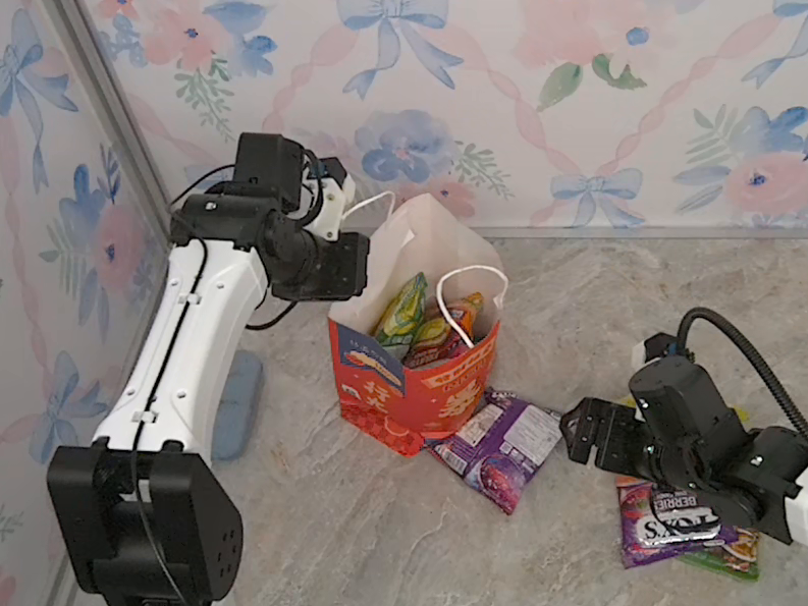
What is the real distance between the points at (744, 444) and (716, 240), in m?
0.633
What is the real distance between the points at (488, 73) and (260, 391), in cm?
53.7
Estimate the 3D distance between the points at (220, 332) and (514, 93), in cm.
66.5
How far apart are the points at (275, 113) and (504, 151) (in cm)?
33.8
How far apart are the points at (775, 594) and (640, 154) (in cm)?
63.7
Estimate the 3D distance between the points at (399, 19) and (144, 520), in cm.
72.2
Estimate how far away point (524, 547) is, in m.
0.905
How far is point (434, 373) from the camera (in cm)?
80.9
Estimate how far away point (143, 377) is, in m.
0.507
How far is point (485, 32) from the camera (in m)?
1.009
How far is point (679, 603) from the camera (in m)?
0.867
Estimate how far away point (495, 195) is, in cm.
121.9
